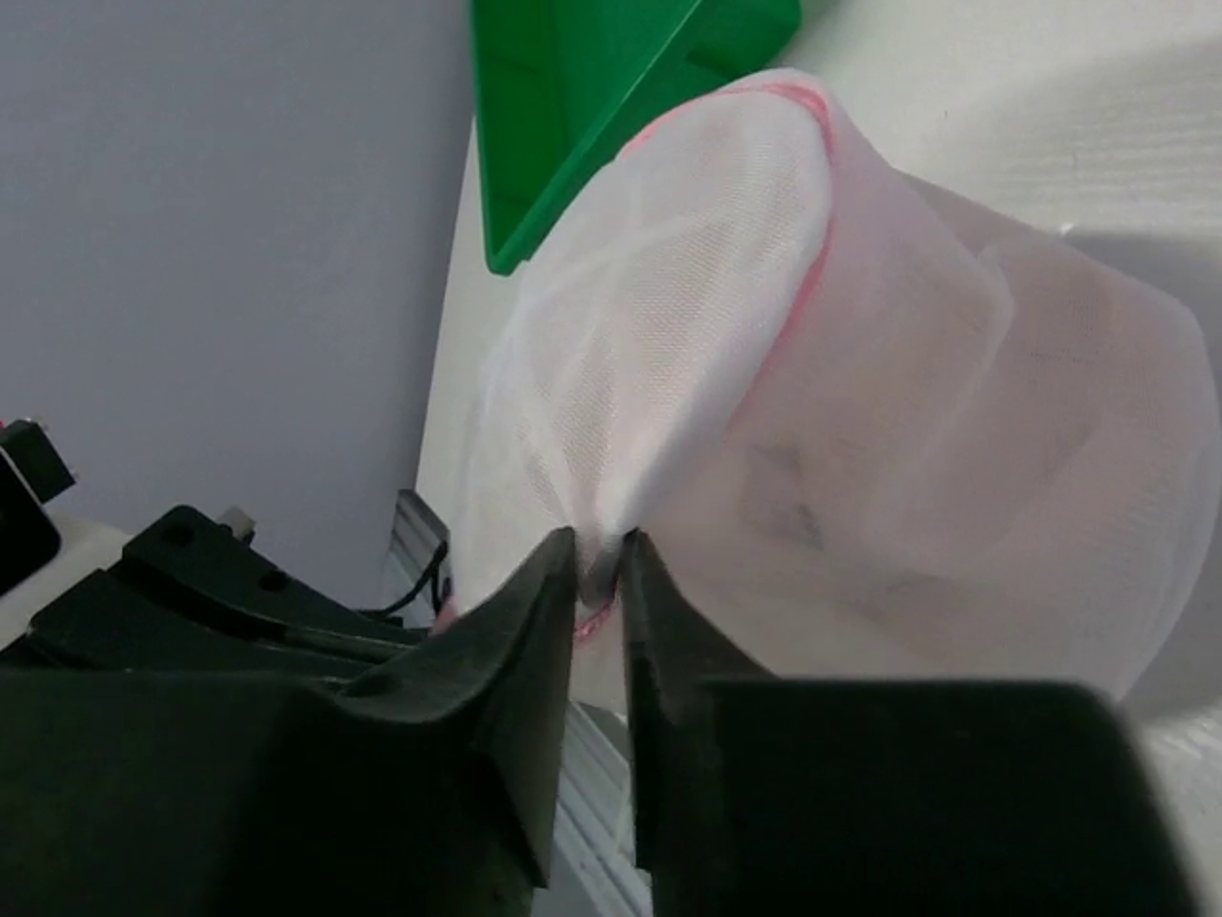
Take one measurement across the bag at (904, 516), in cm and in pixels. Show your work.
Actual size ~ 18.9 cm
Endpoints: (522, 283), (1146, 664)
Size in pixels = sqrt((1146 - 522)**2 + (664 - 283)**2) = 731 px
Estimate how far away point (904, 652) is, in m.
0.16
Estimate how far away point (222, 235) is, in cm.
67.5
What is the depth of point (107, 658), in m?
0.18
